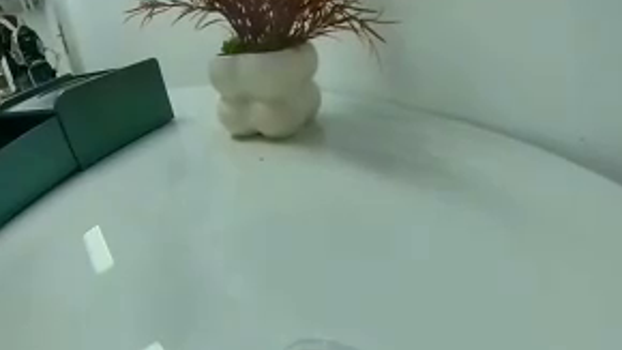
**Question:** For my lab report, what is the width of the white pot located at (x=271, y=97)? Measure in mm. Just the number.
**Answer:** 91

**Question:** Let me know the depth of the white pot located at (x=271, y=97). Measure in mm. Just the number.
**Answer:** 272

